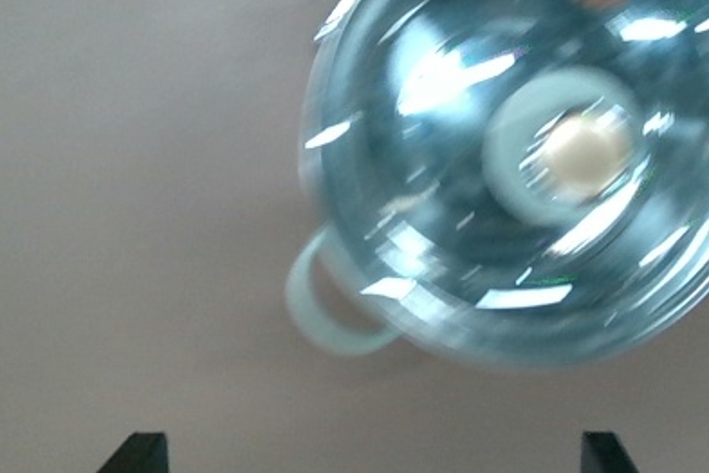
[request] Alignment to the lid at 542,134, two components please: lateral and vertical. Use cm.
[reply] right 7.5 cm / up 6.9 cm
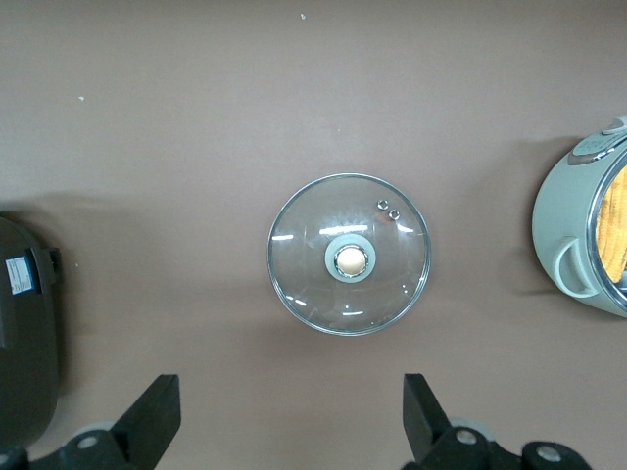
[request] Alignment to the lid at 349,250, two components please: lateral and vertical. Use cm.
[reply] right 5.3 cm / up 1.8 cm
